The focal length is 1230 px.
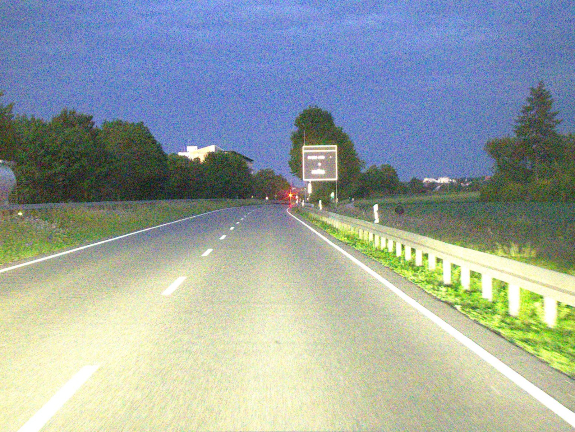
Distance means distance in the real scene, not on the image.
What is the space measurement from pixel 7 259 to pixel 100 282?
561 centimetres

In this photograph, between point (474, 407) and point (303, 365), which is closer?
point (474, 407)

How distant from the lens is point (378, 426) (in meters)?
8.23

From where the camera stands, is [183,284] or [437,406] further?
[183,284]

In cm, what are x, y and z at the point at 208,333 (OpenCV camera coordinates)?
(-87, 129, 1364)

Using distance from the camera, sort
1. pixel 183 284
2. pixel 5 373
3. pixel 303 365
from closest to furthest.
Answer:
pixel 5 373, pixel 303 365, pixel 183 284

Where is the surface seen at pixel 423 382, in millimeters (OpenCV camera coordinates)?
(1126, 1363, 10180)

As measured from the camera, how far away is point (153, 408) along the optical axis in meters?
8.86

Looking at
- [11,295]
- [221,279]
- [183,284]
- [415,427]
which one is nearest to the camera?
[415,427]

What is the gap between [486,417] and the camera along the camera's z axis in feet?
28.0

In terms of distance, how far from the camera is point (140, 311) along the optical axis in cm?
1614

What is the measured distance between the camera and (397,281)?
2165 cm

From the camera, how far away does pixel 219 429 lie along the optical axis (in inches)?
320

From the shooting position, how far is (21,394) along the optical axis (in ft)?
31.0

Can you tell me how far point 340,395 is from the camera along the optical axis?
9.43m

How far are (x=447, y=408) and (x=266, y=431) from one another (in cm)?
161

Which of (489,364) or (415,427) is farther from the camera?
(489,364)

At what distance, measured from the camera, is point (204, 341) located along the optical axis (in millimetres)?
12967

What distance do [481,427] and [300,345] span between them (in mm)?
4611

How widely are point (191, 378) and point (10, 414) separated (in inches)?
81.1

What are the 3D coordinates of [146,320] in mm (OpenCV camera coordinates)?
(-1721, 1265, 15056)

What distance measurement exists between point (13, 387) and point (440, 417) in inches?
136

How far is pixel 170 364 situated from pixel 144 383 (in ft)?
3.70
